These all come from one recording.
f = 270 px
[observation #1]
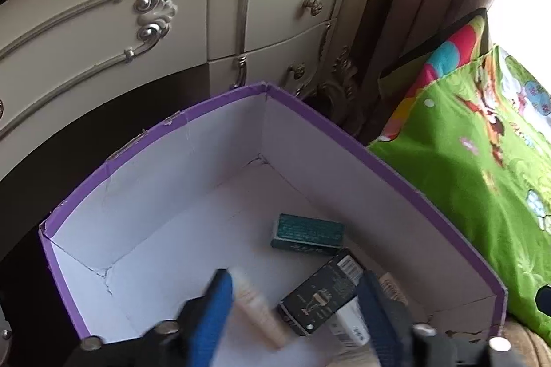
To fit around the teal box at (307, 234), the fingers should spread 34 mm.
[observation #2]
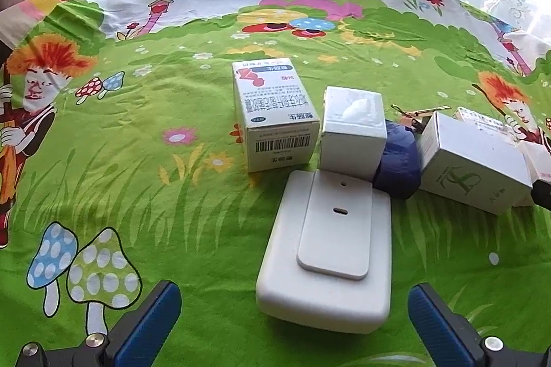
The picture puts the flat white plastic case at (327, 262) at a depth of 119 mm.
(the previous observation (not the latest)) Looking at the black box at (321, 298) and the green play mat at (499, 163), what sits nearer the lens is the black box.
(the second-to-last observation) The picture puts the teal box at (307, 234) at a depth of 264 mm.
